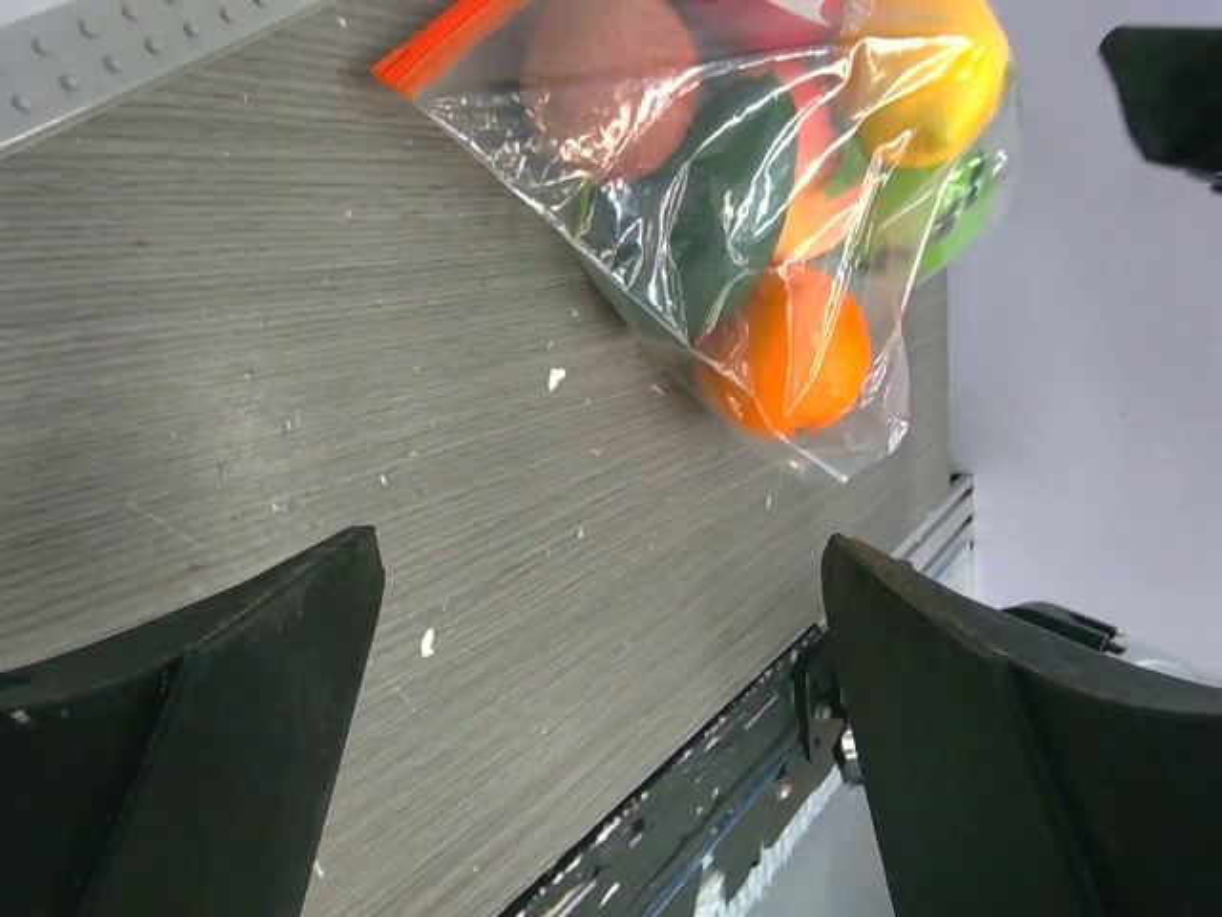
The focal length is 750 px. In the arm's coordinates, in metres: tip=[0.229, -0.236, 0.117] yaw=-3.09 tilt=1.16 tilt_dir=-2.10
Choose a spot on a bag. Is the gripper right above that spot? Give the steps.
Bag: at (753, 167)
Spot straight below the gripper: (319, 516)
Offset right in the picture: about 0.121 m
Offset up in the picture: about 0.120 m
Picture right, in the arm's axes = (cos(yaw), sin(yaw)) = (cos(-3.09), sin(-3.09)) = (-0.999, -0.052)
Picture up, in the arm's axes = (-sin(yaw), cos(yaw)) = (0.052, -0.999)
Move = offset right * picture right + offset up * picture up = 0.121 * (-0.999, -0.052) + 0.120 * (0.052, -0.999) = (-0.115, -0.126) m
Goal = tip + move = (0.229, -0.236) + (-0.115, -0.126) = (0.114, -0.362) m
Distance to move = sqrt((-0.115)^2 + (-0.126)^2) = 0.171 m
Lined up (within 0.02 m)? 0.171 >= 0.02, so no
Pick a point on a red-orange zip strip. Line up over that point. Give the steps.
Red-orange zip strip: at (422, 62)
Spot straight below the gripper: (319, 516)
Offset right in the picture: about 0.020 m
Offset up in the picture: about 0.131 m
Picture right, in the arm's axes = (cos(yaw), sin(yaw)) = (cos(-3.09), sin(-3.09)) = (-0.999, -0.052)
Picture up, in the arm's axes = (-sin(yaw), cos(yaw)) = (0.052, -0.999)
Move = offset right * picture right + offset up * picture up = 0.020 * (-0.999, -0.052) + 0.131 * (0.052, -0.999) = (-0.013, -0.132) m
Goal = tip + move = (0.229, -0.236) + (-0.013, -0.132) = (0.216, -0.368) m
Distance to move = sqrt((-0.013)^2 + (-0.132)^2) = 0.133 m
Already lined up (within 0.02 m)? 0.133 >= 0.02, so no
